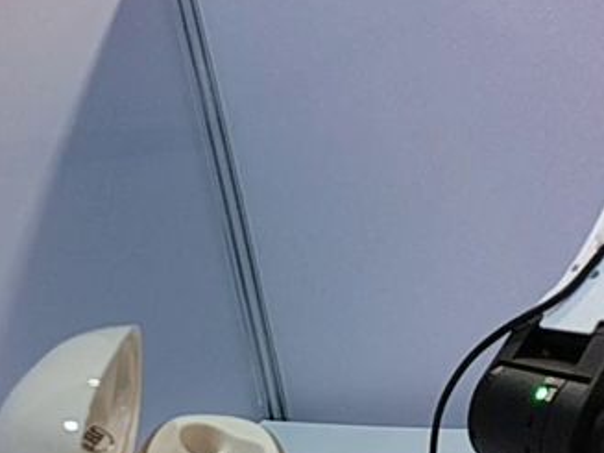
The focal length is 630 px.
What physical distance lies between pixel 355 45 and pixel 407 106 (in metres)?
0.120

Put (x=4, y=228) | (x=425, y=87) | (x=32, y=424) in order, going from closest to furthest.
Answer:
(x=32, y=424), (x=4, y=228), (x=425, y=87)

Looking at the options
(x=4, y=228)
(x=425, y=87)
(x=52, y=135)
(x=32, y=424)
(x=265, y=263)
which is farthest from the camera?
(x=265, y=263)

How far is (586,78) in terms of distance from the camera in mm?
750

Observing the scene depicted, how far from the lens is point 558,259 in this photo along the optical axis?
2.643 feet

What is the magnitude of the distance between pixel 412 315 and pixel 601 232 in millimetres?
619

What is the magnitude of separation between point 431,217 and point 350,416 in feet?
1.189

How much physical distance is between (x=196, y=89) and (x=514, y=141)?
523mm

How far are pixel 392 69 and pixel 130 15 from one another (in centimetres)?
40.9

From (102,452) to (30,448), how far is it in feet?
0.034

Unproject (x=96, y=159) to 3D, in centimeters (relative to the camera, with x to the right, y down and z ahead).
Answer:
(-27.9, -9.3, 82.5)

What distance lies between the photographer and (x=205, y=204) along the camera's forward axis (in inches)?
40.02

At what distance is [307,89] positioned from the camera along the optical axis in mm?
959

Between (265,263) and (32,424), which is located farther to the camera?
(265,263)

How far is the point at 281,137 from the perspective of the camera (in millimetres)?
995

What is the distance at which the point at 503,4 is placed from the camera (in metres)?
0.786

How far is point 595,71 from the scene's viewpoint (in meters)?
0.742

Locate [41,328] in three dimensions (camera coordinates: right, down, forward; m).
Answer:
(-0.315, 0.123, 0.711)

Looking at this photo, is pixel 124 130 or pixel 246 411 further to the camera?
pixel 246 411

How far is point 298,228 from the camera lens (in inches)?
39.81

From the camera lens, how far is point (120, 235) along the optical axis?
0.848 m

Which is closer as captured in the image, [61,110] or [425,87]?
[61,110]

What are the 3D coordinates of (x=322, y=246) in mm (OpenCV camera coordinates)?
(32, 32, 991)
